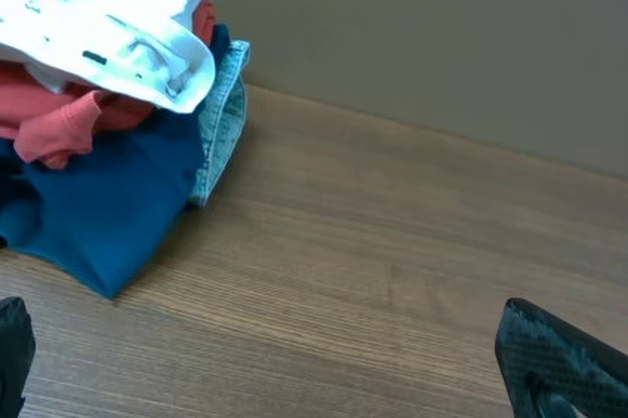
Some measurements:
[INFO] the navy garment at [85, 215] horizontal offset from tool tip: left 0.115 m
[INFO] the navy garment at [85, 215] forward separation from the gripper tips along the approach axis: 0.183 m
